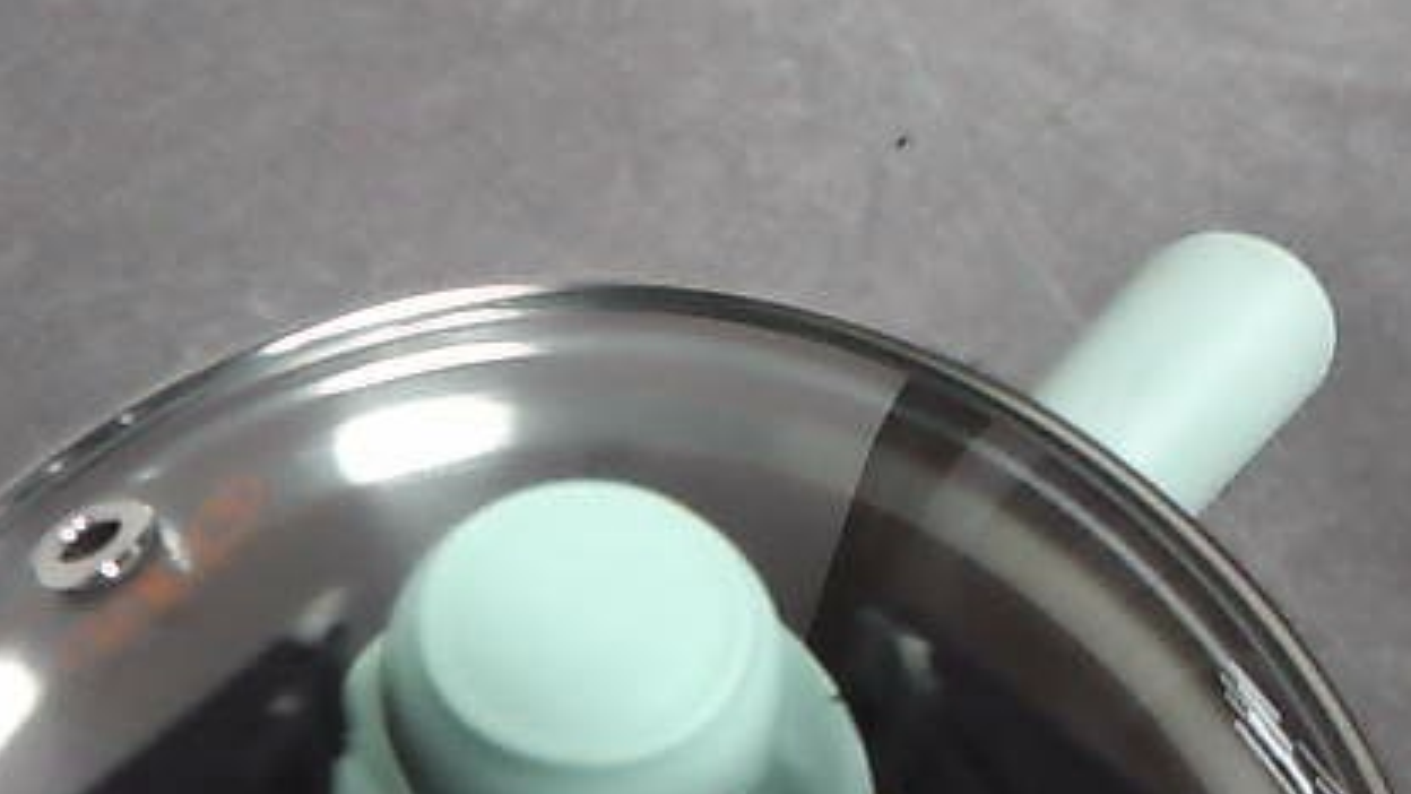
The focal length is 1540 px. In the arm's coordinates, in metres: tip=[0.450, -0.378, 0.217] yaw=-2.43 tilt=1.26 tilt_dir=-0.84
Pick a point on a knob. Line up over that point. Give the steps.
Knob: at (591, 778)
Where the gripper would land: (620, 660)
Offset right in the image ≈ -0.001 m
Offset up in the image ≈ -0.015 m
Image right, in the arm's axes = (cos(yaw), sin(yaw)) = (cos(-2.43), sin(-2.43)) = (-0.757, -0.653)
Image up, in the arm's axes = (-sin(yaw), cos(yaw)) = (0.653, -0.757)
Move = offset right · image right + offset up · image up = -0.001 · (-0.757, -0.653) + (-0.015) · (0.653, -0.757) = (-0.009, 0.012) m
Target = tip + move = (0.450, -0.378) + (-0.009, 0.012) = (0.441, -0.366) m
Length of the move = √((-0.009)² + 0.012²) = 0.015 m
Lined up before moving (within 0.02 m)? 0.015 < 0.02, so yes
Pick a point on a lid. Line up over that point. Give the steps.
Lid: at (178, 595)
Where the gripper would land: (620, 660)
Offset right in the image ≈ -0.052 m
Offset up in the image ≈ 0.038 m
Image right, in the arm's axes = (cos(yaw), sin(yaw)) = (cos(-2.43), sin(-2.43)) = (-0.757, -0.653)
Image up, in the arm's axes = (-sin(yaw), cos(yaw)) = (0.653, -0.757)
Move = offset right · image right + offset up · image up = -0.052 · (-0.757, -0.653) + 0.038 · (0.653, -0.757) = (0.064, 0.005) m
Target = tip + move = (0.450, -0.378) + (0.064, 0.005) = (0.514, -0.373) m
Length of the move = √(0.064² + 0.005²) = 0.064 m
Lined up before moving (within 0.02 m)? 0.064 ≥ 0.02, so no
